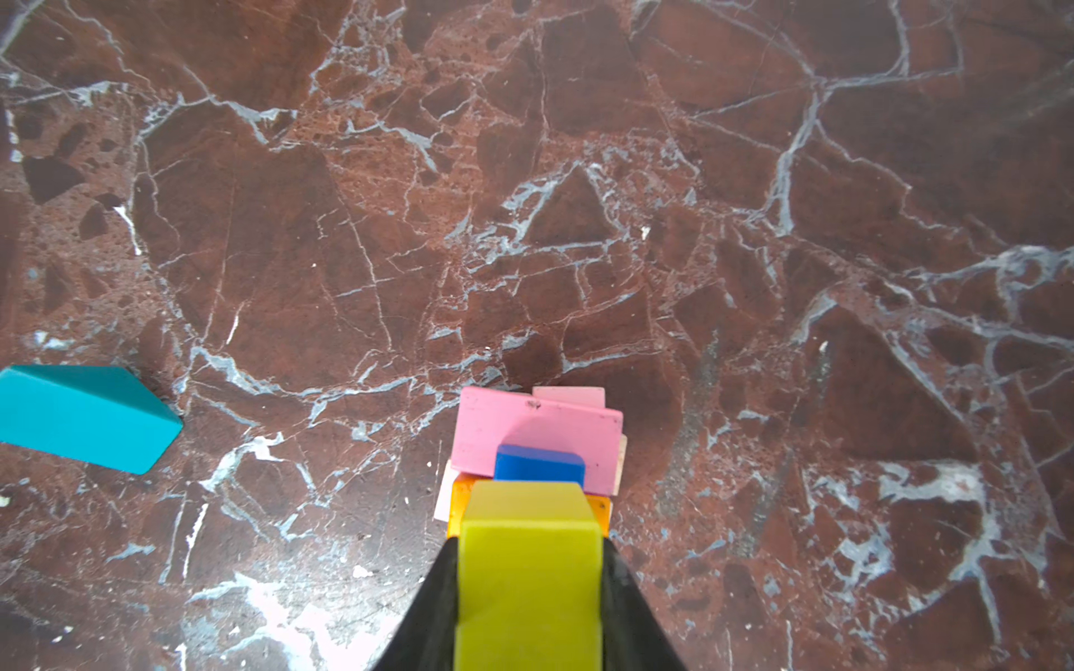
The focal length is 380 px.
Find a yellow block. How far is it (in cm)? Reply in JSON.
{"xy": [531, 548], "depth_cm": 7.8}
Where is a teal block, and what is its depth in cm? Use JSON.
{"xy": [84, 413], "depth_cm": 16.0}
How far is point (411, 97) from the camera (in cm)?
19.8
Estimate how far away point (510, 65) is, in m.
0.200
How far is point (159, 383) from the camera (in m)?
0.184
